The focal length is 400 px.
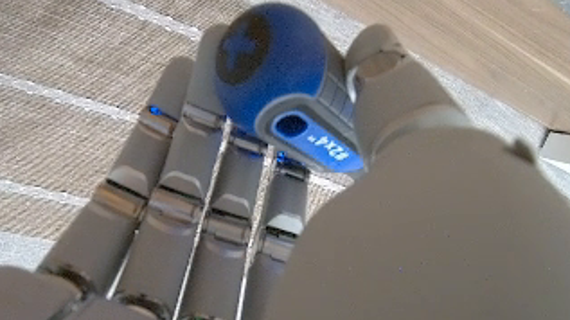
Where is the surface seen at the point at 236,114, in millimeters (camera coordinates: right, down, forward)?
(-14, -11, 116)

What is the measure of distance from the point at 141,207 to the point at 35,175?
0.431 meters

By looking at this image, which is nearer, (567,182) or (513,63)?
(513,63)

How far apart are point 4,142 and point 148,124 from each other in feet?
1.379

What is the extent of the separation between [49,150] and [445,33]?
472 millimetres

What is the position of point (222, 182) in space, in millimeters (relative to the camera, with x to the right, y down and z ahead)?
(-19, 7, 119)

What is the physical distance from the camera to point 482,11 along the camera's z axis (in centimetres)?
41.2

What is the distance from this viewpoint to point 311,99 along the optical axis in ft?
0.361

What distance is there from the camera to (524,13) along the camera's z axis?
1.264 ft

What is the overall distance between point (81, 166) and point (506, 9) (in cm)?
46.1

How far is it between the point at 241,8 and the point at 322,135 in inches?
16.94

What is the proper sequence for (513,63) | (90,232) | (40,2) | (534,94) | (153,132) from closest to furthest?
(90,232) < (153,132) < (40,2) < (513,63) < (534,94)

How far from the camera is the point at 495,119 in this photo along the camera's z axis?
693 millimetres

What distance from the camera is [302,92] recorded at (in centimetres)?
10.9

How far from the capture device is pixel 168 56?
48.7 centimetres

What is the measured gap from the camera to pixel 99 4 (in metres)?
0.452

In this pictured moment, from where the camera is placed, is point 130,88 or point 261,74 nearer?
point 261,74

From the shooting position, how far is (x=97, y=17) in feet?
1.487

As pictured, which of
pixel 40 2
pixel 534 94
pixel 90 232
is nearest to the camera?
pixel 90 232

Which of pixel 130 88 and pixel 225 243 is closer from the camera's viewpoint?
pixel 225 243

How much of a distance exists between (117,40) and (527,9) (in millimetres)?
402

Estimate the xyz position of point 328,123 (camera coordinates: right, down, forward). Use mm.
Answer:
(11, -9, 115)

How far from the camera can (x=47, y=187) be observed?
457 millimetres
